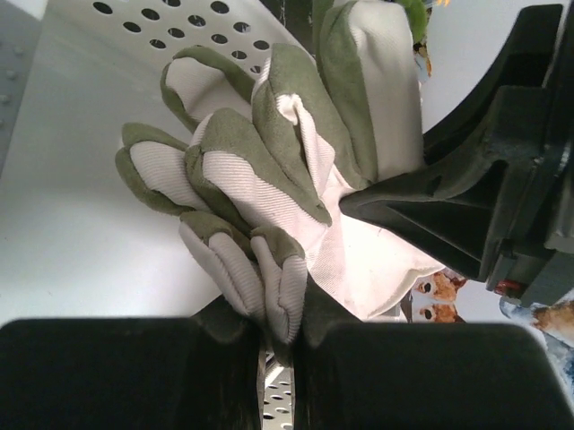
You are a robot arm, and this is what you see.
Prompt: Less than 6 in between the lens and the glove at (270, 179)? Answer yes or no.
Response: Yes.

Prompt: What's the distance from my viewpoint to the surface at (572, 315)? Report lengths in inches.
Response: The surface at (572, 315) sits 20.0 in from the camera.

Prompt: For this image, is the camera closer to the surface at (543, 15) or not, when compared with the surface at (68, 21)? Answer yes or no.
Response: Yes.

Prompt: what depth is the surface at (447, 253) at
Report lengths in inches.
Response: In camera coordinates, the surface at (447, 253) has a depth of 6.5 in.

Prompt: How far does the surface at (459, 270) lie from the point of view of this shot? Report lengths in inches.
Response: The range from the camera to the surface at (459, 270) is 6.3 in.

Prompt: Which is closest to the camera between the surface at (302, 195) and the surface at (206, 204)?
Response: Of the surface at (302, 195) and the surface at (206, 204), the lower depth value goes to the surface at (206, 204).

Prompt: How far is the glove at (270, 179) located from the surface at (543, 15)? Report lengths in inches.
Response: A string stretched from the glove at (270, 179) to the surface at (543, 15) would measure 3.6 in.

